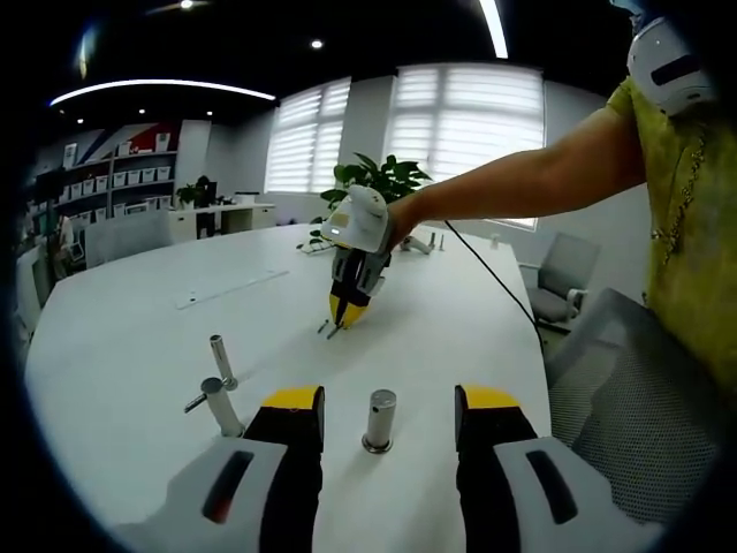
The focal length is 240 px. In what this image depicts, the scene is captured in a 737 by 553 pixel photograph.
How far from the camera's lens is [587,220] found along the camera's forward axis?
1.624m

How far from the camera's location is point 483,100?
184.1 cm

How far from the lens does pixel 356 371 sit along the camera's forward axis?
0.900 feet

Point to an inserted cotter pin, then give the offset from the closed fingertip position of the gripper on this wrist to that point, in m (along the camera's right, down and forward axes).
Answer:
[194,404], offset (-0.142, 0.031, 0.001)

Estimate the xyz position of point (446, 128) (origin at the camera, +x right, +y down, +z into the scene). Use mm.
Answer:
(620, -1580, 2115)

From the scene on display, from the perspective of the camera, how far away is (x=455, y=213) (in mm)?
313

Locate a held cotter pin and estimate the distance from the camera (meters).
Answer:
(333,332), 0.347 meters

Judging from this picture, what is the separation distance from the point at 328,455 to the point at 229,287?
0.413 meters

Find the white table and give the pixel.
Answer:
[138, 334]

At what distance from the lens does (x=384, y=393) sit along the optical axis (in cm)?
16.7

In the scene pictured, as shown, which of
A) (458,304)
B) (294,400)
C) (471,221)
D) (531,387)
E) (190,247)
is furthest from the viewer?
(471,221)

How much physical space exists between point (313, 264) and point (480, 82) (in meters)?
2.618

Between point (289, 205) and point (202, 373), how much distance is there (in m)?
3.693

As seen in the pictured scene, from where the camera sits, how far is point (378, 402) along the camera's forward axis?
0.158 meters

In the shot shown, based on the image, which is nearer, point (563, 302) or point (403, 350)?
point (403, 350)

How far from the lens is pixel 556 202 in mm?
235

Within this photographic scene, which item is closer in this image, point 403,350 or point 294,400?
point 294,400

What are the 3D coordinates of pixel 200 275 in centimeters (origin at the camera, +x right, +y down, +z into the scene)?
(-45.0, -1.2, 46.6)

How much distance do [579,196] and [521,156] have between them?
0.090m

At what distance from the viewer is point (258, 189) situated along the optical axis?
375.6cm
